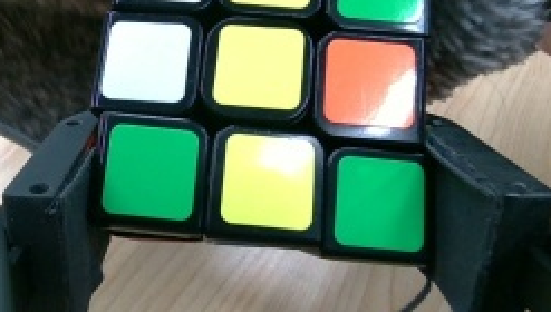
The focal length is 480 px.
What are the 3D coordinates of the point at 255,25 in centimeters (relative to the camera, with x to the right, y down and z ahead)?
(-0.4, -2.5, 9.3)

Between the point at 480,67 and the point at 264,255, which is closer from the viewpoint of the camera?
the point at 480,67

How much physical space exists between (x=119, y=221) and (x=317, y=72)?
0.046 meters

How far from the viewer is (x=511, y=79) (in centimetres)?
30.0

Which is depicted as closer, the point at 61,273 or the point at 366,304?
the point at 61,273

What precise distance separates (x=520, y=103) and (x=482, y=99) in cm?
1.9

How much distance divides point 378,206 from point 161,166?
0.126 ft

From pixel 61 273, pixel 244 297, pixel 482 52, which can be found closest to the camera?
pixel 61 273

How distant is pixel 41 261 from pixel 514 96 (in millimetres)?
279

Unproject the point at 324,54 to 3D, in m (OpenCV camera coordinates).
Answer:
(0.009, -0.019, 0.093)

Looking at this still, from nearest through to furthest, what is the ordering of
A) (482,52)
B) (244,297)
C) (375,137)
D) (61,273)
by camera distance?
(61,273) → (375,137) → (482,52) → (244,297)

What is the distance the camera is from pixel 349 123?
0.092 meters

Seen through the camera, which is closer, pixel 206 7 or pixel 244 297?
pixel 206 7

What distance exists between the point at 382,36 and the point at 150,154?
49 mm

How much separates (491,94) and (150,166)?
0.824 ft

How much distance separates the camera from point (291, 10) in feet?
0.308

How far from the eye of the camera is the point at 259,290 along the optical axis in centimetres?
19.6

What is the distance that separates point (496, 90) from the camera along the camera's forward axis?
0.960 feet

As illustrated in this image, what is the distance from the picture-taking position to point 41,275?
2.79 inches

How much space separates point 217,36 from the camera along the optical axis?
0.091 metres

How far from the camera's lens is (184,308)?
0.188 metres

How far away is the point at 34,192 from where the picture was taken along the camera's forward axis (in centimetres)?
7.0

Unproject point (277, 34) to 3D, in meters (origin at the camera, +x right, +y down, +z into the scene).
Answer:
(0.000, -0.023, 0.092)
